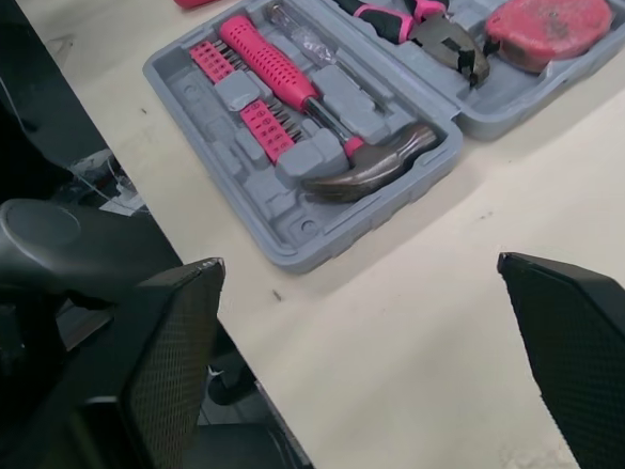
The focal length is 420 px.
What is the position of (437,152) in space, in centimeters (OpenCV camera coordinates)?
(6.5, -4.3, 21.7)

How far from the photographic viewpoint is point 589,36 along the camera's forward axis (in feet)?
0.731

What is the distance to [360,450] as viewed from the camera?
0.181 m

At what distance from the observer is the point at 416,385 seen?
7.40 inches

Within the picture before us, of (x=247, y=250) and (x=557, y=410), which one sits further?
(x=247, y=250)

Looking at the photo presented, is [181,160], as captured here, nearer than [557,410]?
No

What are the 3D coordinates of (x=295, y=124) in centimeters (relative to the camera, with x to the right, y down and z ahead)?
(-1.0, -6.7, 25.5)

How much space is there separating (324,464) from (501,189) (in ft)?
0.525

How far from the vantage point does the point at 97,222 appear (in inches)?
15.68

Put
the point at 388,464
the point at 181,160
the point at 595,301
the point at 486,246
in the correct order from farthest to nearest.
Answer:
1. the point at 181,160
2. the point at 486,246
3. the point at 388,464
4. the point at 595,301

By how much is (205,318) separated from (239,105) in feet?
0.645

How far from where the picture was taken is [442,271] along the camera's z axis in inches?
8.18

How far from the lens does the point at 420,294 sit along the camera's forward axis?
0.205 metres

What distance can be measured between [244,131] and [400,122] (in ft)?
0.302

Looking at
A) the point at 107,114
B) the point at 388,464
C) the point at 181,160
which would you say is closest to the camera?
the point at 388,464

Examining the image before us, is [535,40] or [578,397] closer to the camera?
[578,397]

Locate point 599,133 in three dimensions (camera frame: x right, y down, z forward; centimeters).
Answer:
(15.6, -5.5, 22.4)

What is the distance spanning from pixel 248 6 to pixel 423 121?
6.49 inches

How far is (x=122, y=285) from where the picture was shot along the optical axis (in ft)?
1.312

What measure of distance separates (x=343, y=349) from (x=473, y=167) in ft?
0.399

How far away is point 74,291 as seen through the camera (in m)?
0.370

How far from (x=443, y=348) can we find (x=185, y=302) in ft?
0.476

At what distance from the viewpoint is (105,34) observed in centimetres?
36.5
